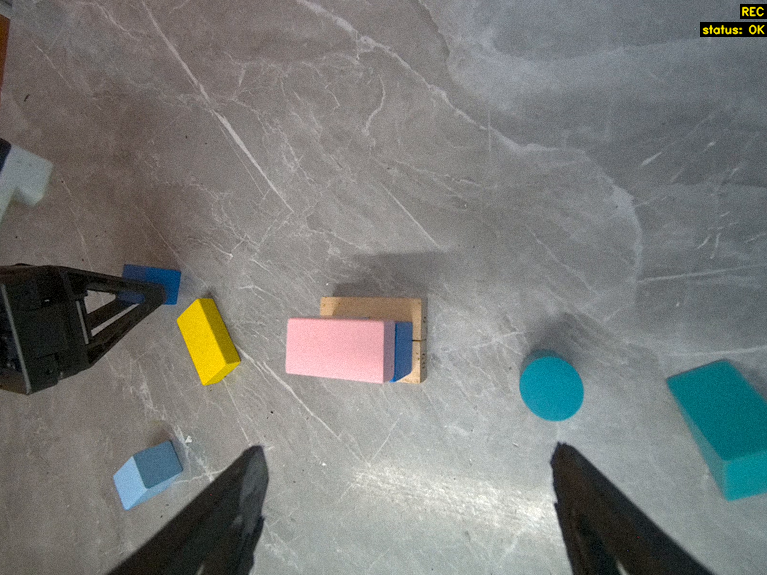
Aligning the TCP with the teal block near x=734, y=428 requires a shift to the right.
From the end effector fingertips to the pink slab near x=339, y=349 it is 8.6 cm.
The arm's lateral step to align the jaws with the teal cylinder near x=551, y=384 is 7.2 cm right.
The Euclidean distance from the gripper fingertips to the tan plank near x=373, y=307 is 12.7 cm.
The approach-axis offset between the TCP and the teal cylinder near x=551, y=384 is 6.0 cm.
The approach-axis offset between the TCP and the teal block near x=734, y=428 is 3.7 cm.
